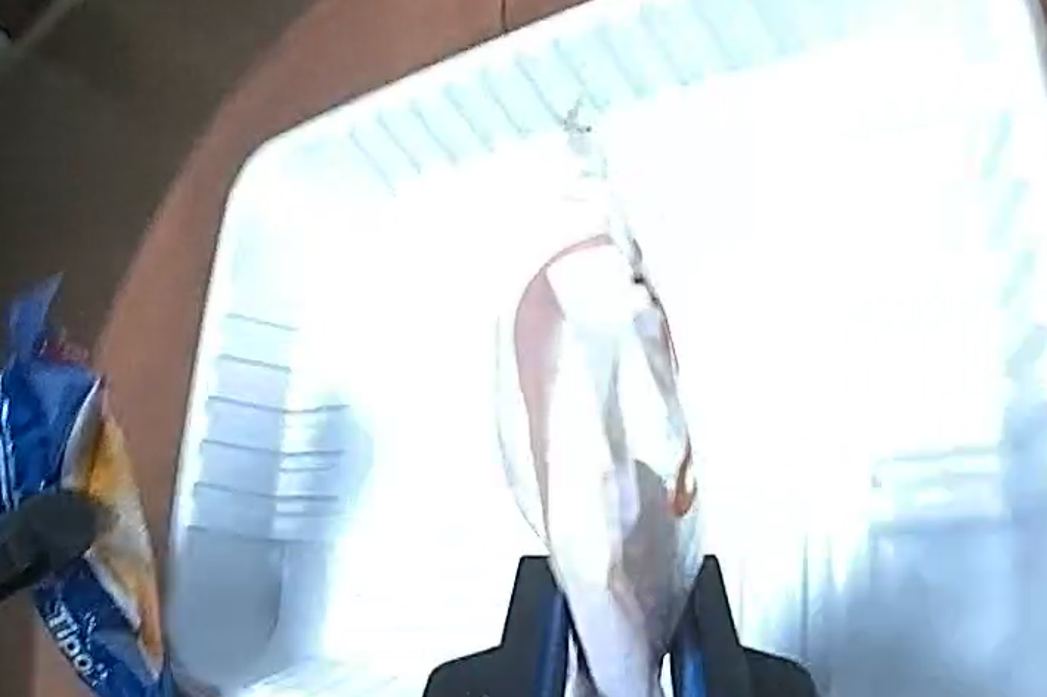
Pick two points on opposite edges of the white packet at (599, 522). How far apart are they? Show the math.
True span ≈ 1.9 cm
Opposite edges: (537, 534), (697, 505)
Apparent span = sqrt((697 - 537)^2 + (534 - 505)^2) = 163 px
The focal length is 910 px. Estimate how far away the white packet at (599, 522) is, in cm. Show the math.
Depth = focal length * true span / apparent span = 910 * 1.9 / 163 = 10.6 cm
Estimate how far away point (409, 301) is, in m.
0.31
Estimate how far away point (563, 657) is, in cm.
10.3
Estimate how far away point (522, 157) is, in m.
0.30
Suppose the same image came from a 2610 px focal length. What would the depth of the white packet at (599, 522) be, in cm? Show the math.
Depth = focal length * true span / apparent span = 2610 * 1.9 / 163 = 30.4 cm
